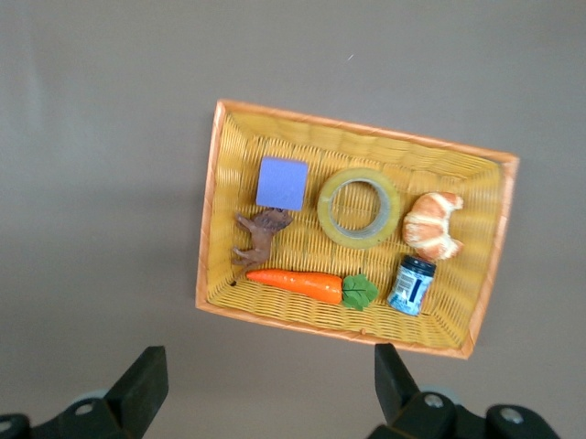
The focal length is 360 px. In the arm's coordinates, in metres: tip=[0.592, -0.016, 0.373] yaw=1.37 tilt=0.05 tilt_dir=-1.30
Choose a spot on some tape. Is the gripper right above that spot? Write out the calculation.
Tape: pixel (364, 238)
Spot straight below the gripper: (297, 227)
Error right in the image: about 0.093 m
Error up in the image: about -0.010 m
Image right, in the arm's axes = (cos(yaw), sin(yaw)) = (cos(1.37), sin(1.37)) = (0.199, 0.980)
Image up, in the arm's axes = (-sin(yaw), cos(yaw)) = (-0.980, 0.199)
Move = error right * image right + error up * image up = 0.093 * (0.199, 0.980) + (-0.010) * (-0.980, 0.199) = (0.028, 0.089) m
Goal = tip + move = (0.592, -0.016) + (0.028, 0.089) = (0.620, 0.073) m
Distance to move = sqrt(0.028^2 + 0.089^2) = 0.093 m
Lined up (within 0.02 m)? 0.093 >= 0.02, so no
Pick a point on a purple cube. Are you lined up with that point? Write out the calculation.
Purple cube: pixel (281, 177)
Spot straight below the gripper: (297, 227)
Error right in the image: about -0.017 m
Error up in the image: about 0.073 m
Image right, in the arm's axes = (cos(yaw), sin(yaw)) = (cos(1.37), sin(1.37)) = (0.199, 0.980)
Image up, in the arm's axes = (-sin(yaw), cos(yaw)) = (-0.980, 0.199)
Move = error right * image right + error up * image up = -0.017 * (0.199, 0.980) + 0.073 * (-0.980, 0.199) = (-0.075, -0.002) m
Goal = tip + move = (0.592, -0.016) + (-0.075, -0.002) = (0.517, -0.018) m
Distance to move = sqrt((-0.075)^2 + (-0.002)^2) = 0.075 m
Lined up (within 0.02 m)? 0.075 >= 0.02, so no
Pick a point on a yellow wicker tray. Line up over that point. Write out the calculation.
Yellow wicker tray: pixel (422, 165)
Spot straight below the gripper: (297, 227)
Error right in the image: about 0.175 m
Error up in the image: about 0.089 m
Image right, in the arm's axes = (cos(yaw), sin(yaw)) = (cos(1.37), sin(1.37)) = (0.199, 0.980)
Image up, in the arm's axes = (-sin(yaw), cos(yaw)) = (-0.980, 0.199)
Move = error right * image right + error up * image up = 0.175 * (0.199, 0.980) + 0.089 * (-0.980, 0.199) = (-0.052, 0.189) m
Goal = tip + move = (0.592, -0.016) + (-0.052, 0.189) = (0.540, 0.173) m
Distance to move = sqrt((-0.052)^2 + 0.189^2) = 0.196 m
Lined up before the move (within 0.02 m)? 0.196 >= 0.02, so no
